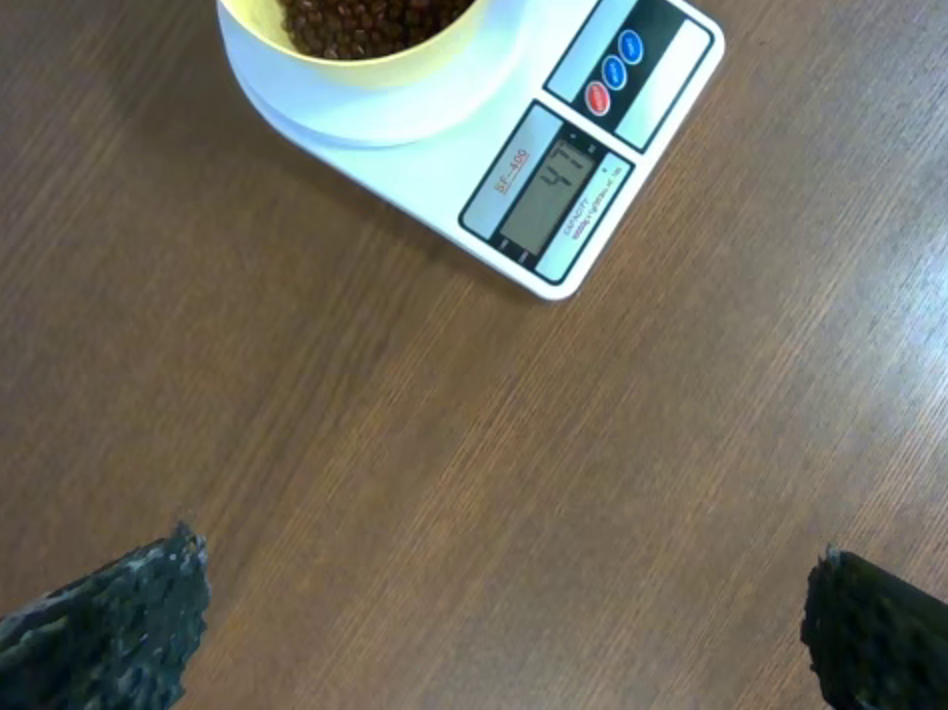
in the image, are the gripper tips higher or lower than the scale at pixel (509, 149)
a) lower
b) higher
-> a)
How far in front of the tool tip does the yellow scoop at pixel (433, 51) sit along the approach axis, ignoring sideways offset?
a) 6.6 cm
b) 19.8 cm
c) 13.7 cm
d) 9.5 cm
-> b)
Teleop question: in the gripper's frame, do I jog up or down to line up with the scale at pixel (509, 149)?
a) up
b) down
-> a)
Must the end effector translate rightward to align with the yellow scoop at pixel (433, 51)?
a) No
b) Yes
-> a)
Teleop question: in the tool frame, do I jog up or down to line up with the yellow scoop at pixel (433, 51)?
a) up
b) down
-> a)
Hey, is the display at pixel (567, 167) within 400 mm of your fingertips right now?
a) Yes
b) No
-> a)
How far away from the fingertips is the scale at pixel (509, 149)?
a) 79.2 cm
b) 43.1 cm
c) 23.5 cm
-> c)
